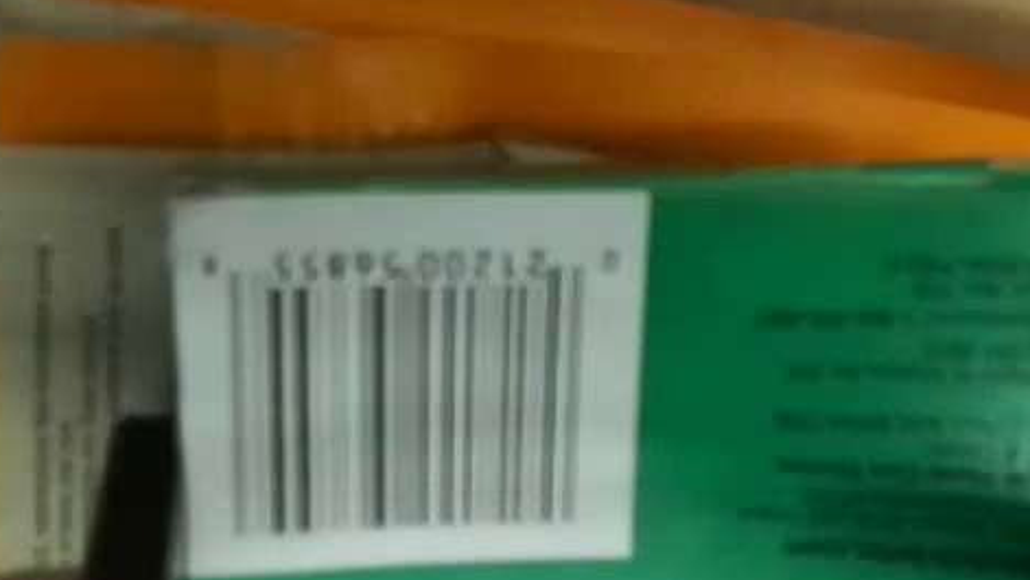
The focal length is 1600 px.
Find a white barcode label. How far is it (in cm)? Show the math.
Position in the image: (401, 322)
Opposite edges: (177, 387), (636, 373)
Apparent size = √((636 - 177)² + (387 - 373)²) = 459 px
True size ≈ 4.2 cm
Distance = focal length · true size / apparent size = 1600 · 4.2 / 459 = 14.6 cm
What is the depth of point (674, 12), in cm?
18.2
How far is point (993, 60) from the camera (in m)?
0.20
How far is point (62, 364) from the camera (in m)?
0.17
